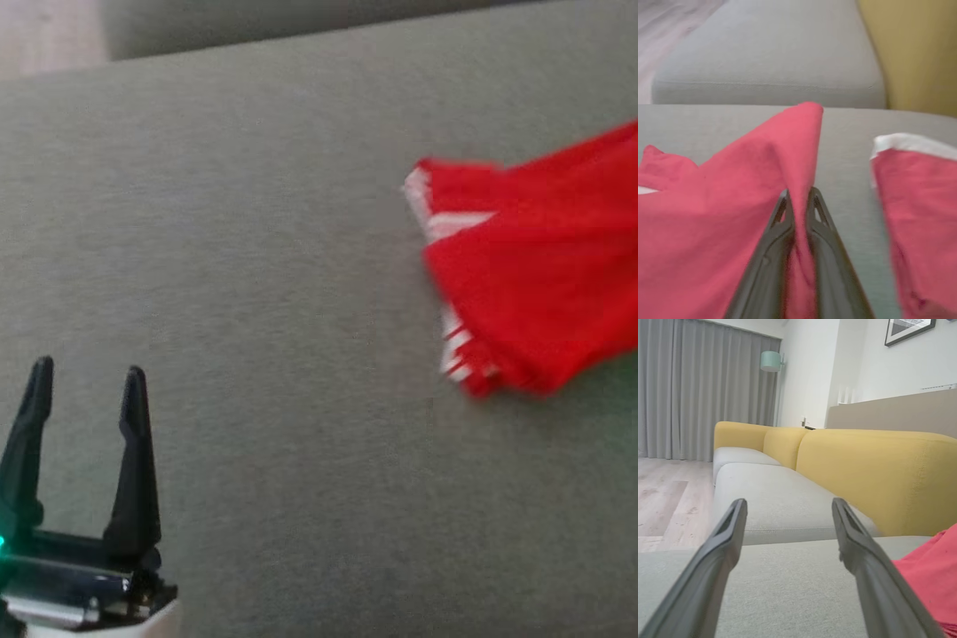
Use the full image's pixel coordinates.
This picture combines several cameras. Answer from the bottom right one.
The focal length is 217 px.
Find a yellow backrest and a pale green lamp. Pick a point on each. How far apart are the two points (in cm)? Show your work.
Yellow backrest: pixel (885, 479), depth ≈ 82.3 cm
Pale green lamp: pixel (771, 361), depth ≈ 290.7 cm
Gap across the image ≈ 177.5 cm
Depth gap = 290.7 − 82.3 = 208.4 cm
Straight-line distance = √(gap across the image² + depth gap²) = √(177.5² + 208.4²) = 273.7 cm
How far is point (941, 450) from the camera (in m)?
0.704
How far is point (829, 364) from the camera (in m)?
1.885
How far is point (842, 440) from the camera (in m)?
1.143
